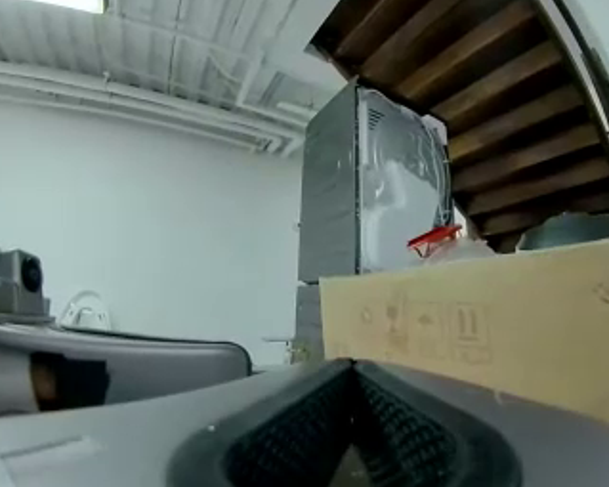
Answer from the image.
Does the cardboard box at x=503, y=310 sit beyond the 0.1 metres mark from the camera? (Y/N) Y
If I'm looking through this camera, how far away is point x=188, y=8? 1.57 metres
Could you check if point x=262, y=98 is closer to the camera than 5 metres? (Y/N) Y
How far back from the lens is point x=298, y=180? 3.03 metres
